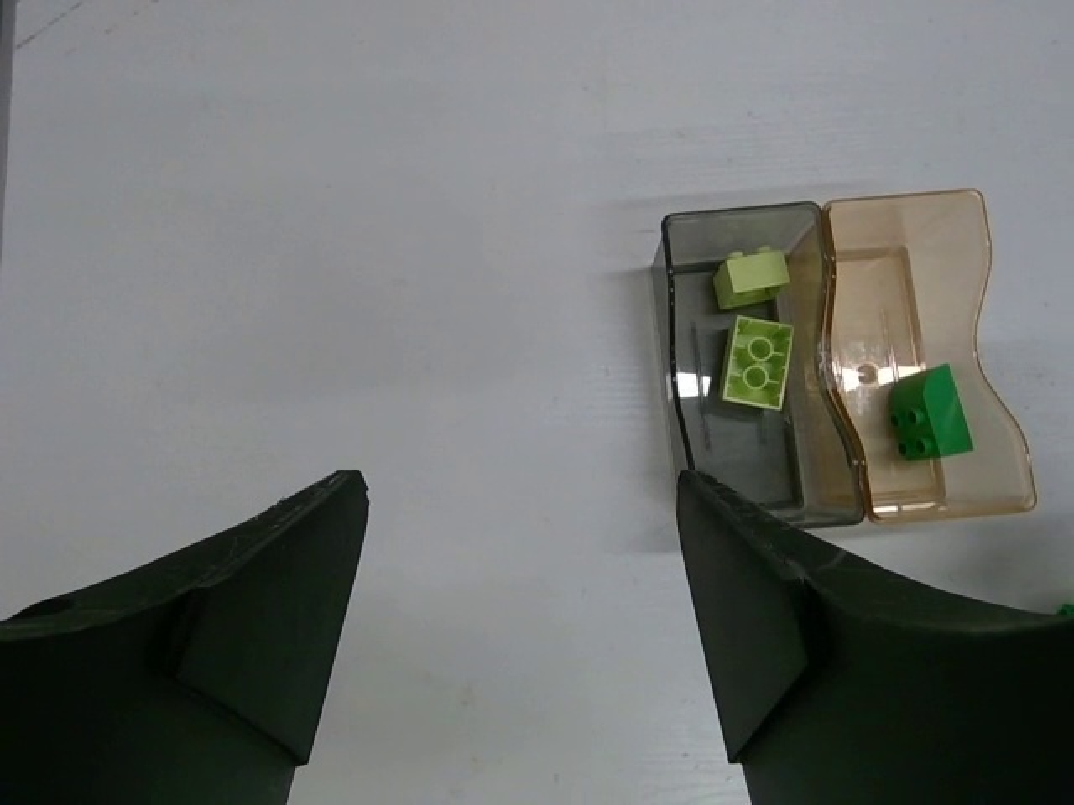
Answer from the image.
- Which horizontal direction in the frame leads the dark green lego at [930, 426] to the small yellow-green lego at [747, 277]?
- left
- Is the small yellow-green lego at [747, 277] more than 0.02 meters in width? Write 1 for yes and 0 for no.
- 1
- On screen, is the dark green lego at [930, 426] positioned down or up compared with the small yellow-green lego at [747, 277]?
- down
